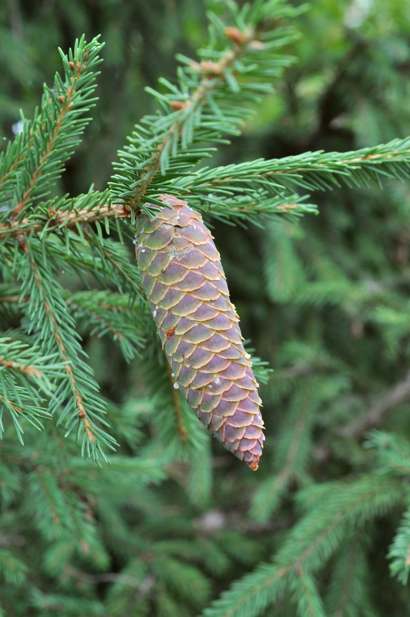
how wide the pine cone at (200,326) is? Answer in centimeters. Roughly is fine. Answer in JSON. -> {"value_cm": 3}
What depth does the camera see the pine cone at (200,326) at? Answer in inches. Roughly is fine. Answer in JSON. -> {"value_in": 10}
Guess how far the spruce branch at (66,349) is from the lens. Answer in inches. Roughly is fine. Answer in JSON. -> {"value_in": 11}
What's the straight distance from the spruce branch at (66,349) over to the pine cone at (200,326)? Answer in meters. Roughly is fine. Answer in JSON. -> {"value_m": 0.06}
